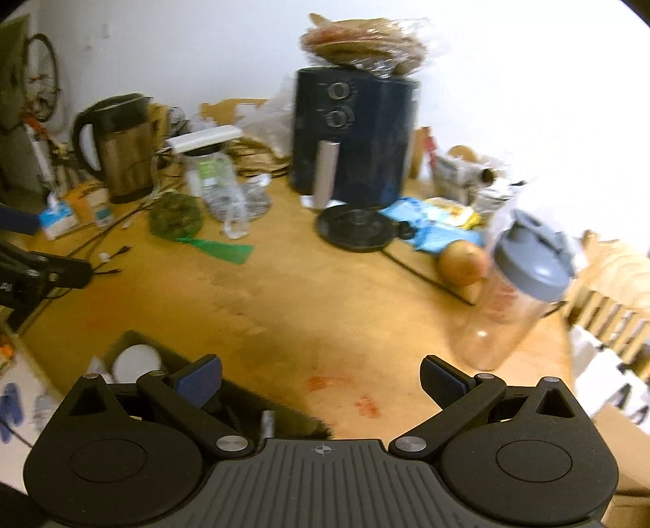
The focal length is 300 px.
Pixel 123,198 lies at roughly 622 millimetres from the camera.
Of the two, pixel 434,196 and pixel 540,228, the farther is pixel 434,196.
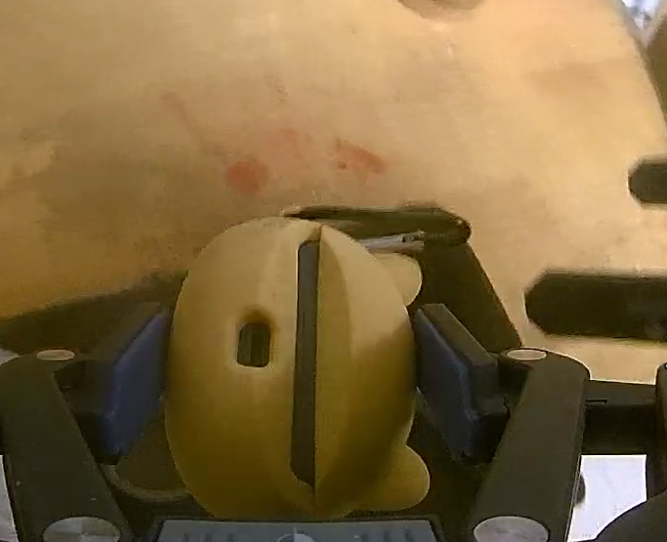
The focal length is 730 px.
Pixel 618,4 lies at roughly 545 millimetres from the camera.
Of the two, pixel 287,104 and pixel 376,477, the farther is pixel 287,104.
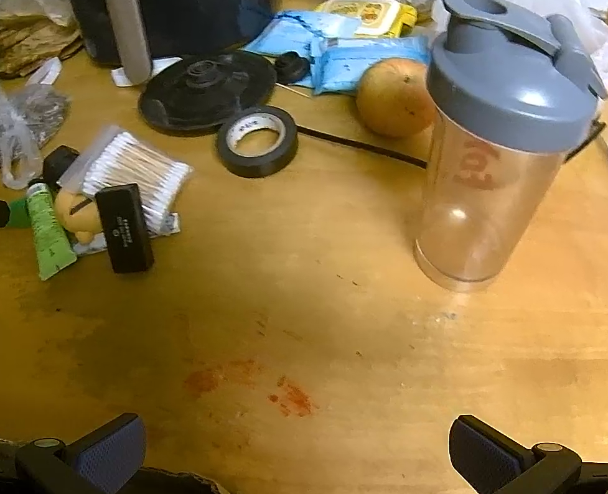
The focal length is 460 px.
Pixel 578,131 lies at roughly 198 millimetres from the camera.
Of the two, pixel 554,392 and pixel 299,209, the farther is pixel 299,209.
